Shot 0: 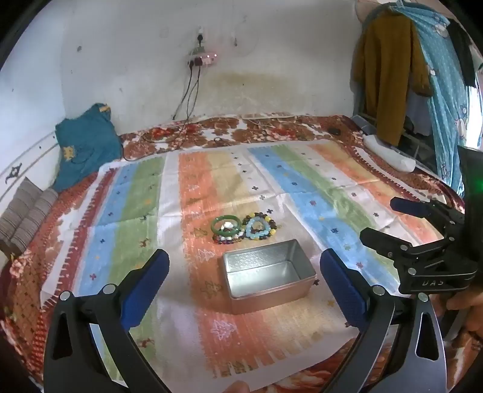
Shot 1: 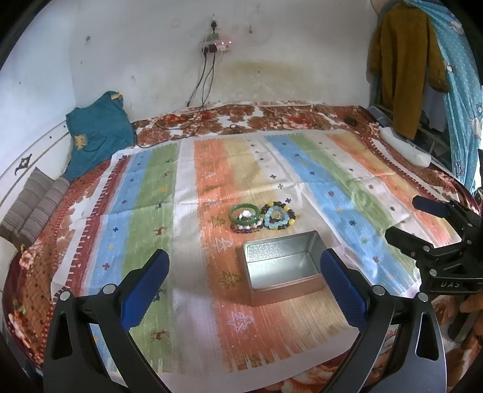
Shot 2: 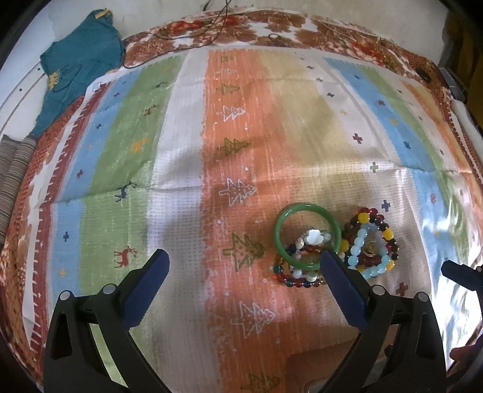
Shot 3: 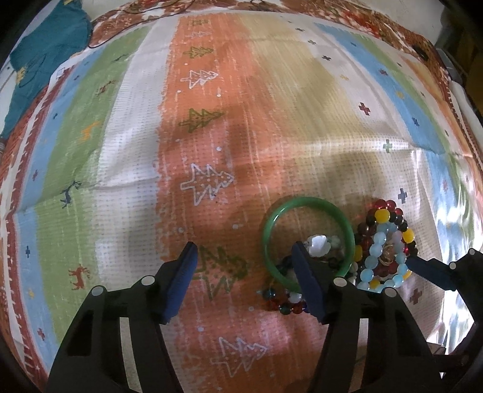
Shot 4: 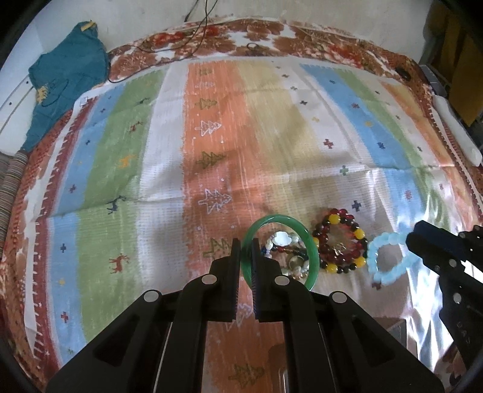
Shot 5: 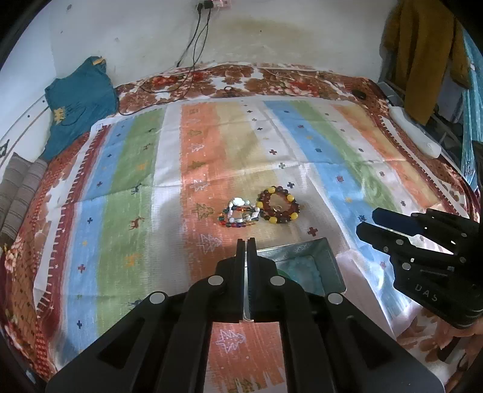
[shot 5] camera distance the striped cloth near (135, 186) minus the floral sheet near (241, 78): -15 inches.
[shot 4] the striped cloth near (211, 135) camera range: 11 inches.
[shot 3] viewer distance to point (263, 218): 5 inches.
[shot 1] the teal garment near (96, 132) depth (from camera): 27 inches.
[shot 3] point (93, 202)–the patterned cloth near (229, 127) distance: 6 inches.
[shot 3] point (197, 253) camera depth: 5 inches.
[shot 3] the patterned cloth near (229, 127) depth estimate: 6 inches.
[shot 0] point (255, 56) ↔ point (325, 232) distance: 41 inches.
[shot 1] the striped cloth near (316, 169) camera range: 24 inches.
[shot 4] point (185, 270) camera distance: 7 inches.
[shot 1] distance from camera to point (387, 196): 20 inches.
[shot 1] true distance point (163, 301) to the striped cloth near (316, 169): 23 inches.
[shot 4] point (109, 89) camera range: 14 inches.
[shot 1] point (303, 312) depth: 10 inches.
